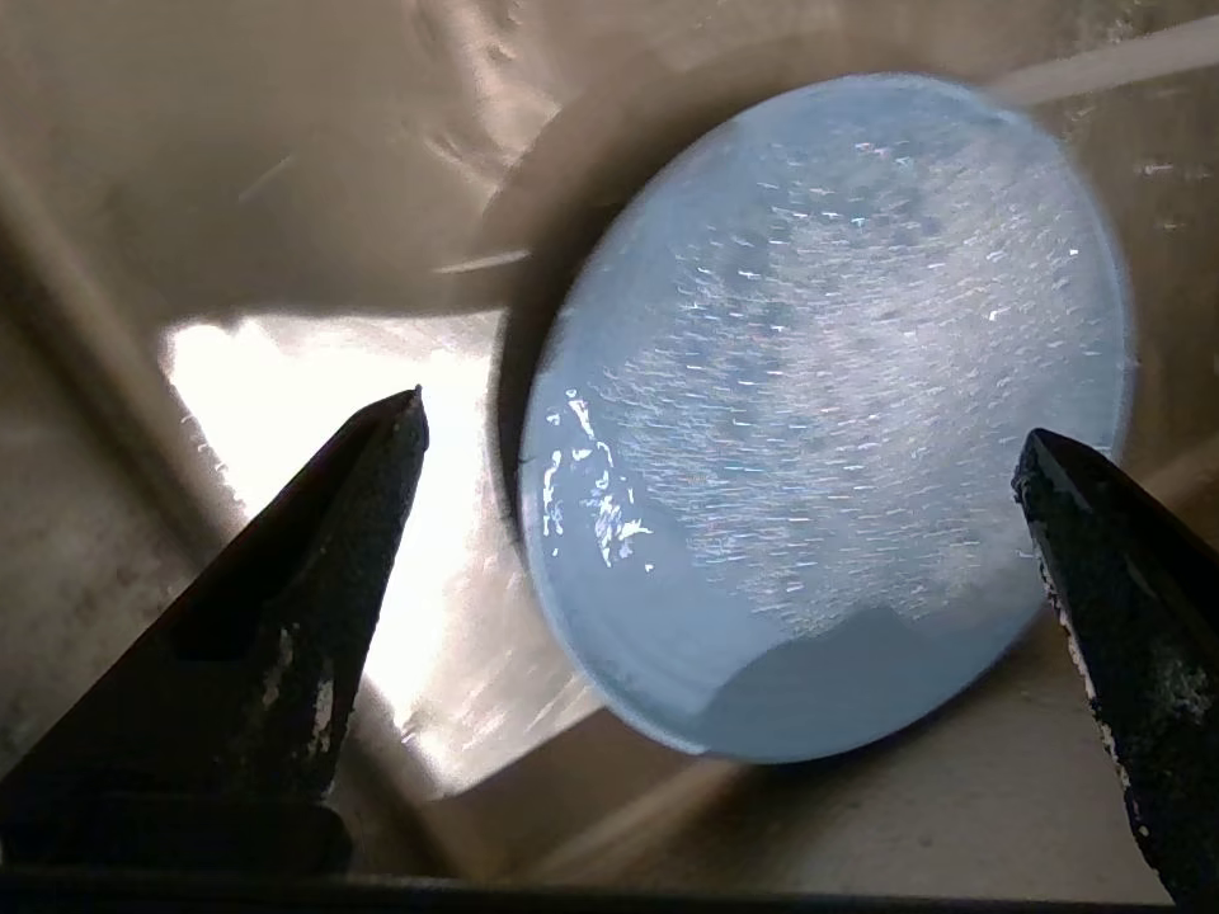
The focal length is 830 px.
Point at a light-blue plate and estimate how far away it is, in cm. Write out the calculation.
Pixel: (836, 419)
Edges: (545, 616), (1106, 221)
Span in the image = √((1106 − 545)² + (616 − 221)²) = 686 px
Physical span ≈ 19.9 cm
Depth = focal length × physical span / span in the image = 830 × 19.9 / 686 = 24.1 cm
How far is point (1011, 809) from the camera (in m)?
0.259
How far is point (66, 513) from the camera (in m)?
0.182
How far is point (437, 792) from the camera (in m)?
0.243
